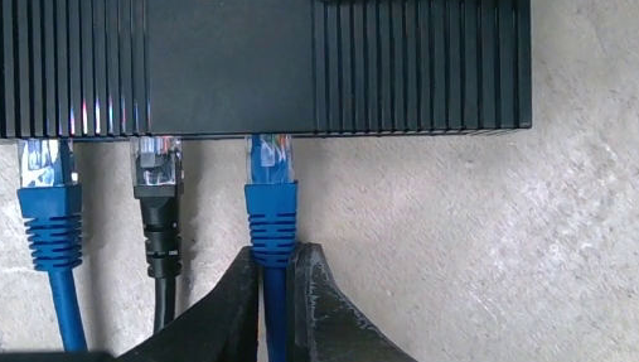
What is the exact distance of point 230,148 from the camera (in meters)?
0.15

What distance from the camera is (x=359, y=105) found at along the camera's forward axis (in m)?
0.13

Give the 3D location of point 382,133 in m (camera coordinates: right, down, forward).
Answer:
(0.015, -0.012, 0.132)

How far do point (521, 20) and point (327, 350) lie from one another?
0.09 metres

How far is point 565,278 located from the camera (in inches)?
6.03

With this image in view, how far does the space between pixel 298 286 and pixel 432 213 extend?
57mm

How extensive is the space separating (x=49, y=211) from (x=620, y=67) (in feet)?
0.51

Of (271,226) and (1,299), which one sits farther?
(1,299)

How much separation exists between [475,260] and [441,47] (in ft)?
0.20

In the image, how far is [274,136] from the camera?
0.13 m

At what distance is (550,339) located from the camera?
6.07 inches

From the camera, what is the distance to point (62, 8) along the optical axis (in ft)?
0.40

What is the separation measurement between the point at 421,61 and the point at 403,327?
0.07 meters

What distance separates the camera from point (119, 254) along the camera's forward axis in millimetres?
153

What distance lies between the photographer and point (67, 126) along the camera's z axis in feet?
0.40

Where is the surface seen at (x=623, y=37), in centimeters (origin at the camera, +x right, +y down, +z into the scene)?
(8.5, -4.0, 14.9)

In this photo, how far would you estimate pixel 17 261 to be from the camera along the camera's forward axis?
15.4 cm

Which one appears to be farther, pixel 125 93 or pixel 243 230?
pixel 243 230

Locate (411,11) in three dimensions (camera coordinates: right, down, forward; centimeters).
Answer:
(2.2, -4.0, 12.6)

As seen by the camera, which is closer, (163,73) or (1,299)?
(163,73)

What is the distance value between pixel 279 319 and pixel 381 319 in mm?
33
